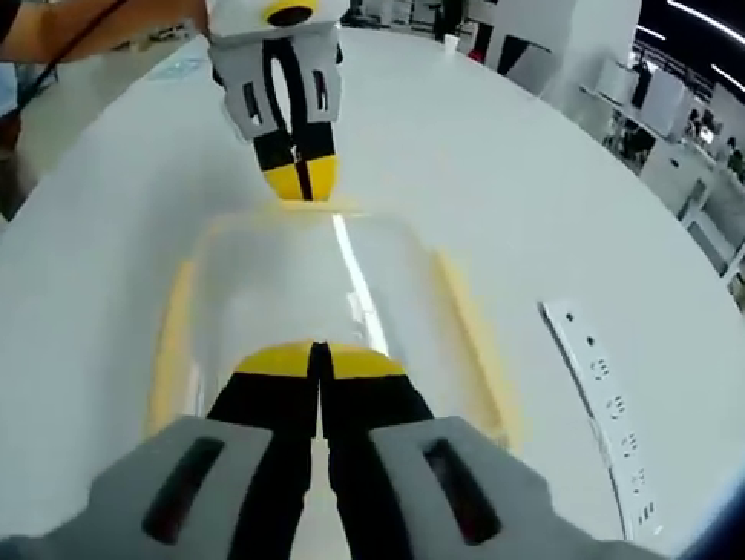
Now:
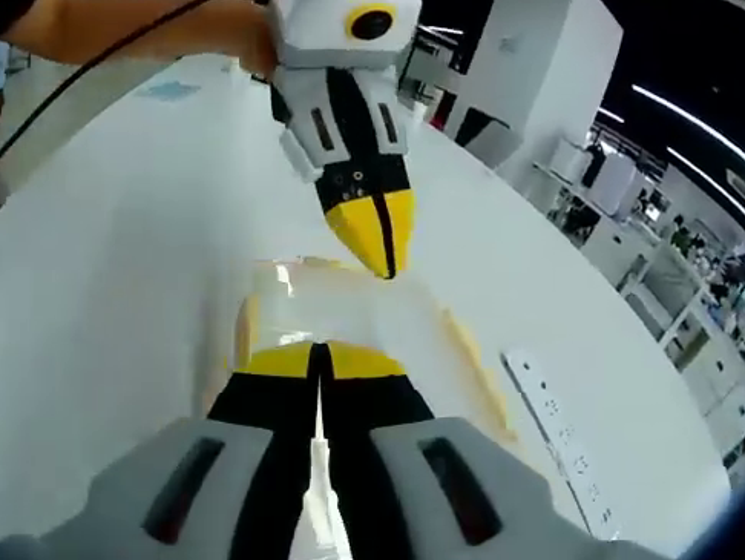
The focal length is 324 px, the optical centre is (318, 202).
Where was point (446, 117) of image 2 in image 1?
[486, 48]
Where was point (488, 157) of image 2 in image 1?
[531, 83]
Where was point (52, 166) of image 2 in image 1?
[64, 166]
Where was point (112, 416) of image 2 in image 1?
[98, 386]
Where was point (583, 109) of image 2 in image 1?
[620, 28]
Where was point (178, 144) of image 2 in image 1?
[184, 118]
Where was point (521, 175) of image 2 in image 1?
[571, 100]
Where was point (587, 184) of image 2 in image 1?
[638, 106]
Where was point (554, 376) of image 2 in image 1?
[603, 329]
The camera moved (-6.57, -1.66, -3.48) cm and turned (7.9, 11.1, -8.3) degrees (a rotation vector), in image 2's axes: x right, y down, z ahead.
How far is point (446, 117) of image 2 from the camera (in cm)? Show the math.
Match in image 1: (486, 48)
Lens distortion: too large to triangulate
Estimated depth ≈ 344.7 cm
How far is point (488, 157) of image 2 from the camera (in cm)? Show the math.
Match in image 1: (531, 83)
Lens distortion: too large to triangulate
Estimated depth ≈ 149.1 cm
